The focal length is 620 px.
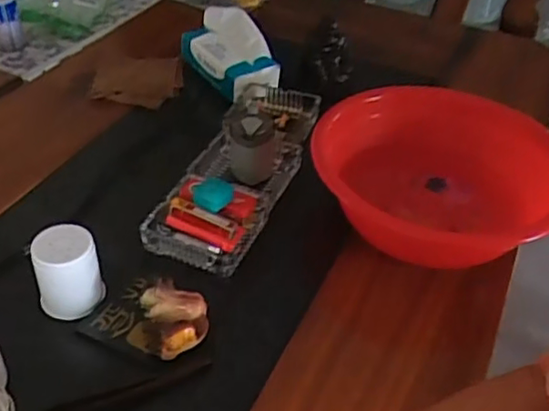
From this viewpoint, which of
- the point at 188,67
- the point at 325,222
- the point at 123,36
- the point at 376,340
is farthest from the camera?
the point at 123,36

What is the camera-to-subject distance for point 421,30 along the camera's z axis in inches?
47.96

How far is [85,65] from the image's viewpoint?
1.031 metres

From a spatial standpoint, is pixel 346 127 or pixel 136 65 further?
pixel 136 65

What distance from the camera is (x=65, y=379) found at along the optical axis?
58.1cm

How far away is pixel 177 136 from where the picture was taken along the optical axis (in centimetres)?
93.8

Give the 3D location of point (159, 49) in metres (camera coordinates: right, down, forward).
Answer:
(-0.207, -0.282, 1.120)

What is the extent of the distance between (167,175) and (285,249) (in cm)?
24.7

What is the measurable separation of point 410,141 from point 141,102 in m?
0.403

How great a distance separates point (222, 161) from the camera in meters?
0.854

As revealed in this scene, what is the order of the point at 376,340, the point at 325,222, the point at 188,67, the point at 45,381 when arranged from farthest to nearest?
the point at 188,67 > the point at 325,222 > the point at 376,340 > the point at 45,381

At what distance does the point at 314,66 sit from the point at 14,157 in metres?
0.490

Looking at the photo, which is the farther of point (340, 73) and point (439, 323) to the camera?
point (340, 73)

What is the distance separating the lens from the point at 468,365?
0.641 metres

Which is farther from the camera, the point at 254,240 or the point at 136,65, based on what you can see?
the point at 136,65

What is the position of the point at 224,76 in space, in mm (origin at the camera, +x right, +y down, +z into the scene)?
(-78, -201, 972)

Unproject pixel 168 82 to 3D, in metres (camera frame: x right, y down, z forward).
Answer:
(-0.163, -0.191, 0.958)

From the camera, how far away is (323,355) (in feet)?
2.087

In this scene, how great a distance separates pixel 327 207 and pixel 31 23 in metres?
0.941

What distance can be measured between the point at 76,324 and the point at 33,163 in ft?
1.005

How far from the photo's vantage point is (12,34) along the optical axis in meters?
1.328

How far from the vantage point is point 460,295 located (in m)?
0.703

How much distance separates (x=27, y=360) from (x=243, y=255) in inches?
9.79
